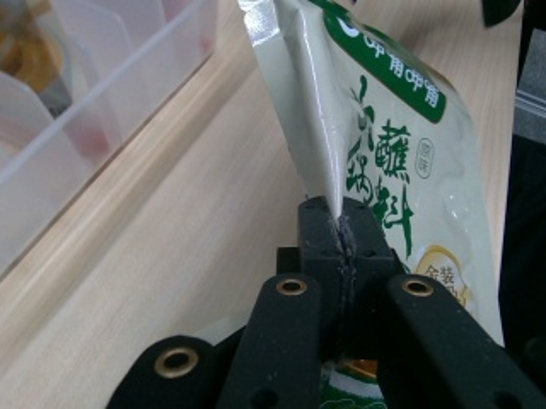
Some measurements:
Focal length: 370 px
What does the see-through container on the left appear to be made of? It appears to be made of translucent plastic.
Please tell me the depth of point <26, 130> as seen from the camera. Report lengths in inches. 6.9 inches.
What's the distance from my viewpoint to point <316, 181> (inches)? 4.2 inches.
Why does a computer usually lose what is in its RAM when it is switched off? Ordinary RAM is volatile, so it needs power to keep its data.
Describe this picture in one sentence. Black gripper jaws pinch the edge of a pale packet with green Chinese lettering above a light wood-look surface, with a clear container at the upper left.
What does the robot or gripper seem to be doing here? It seems to be gripping a packet by its edge, perhaps to pick it up or move it.
Nearer to camera: the pouch at <389, 128>, or point <115, 339>? The pouch at <389, 128>.
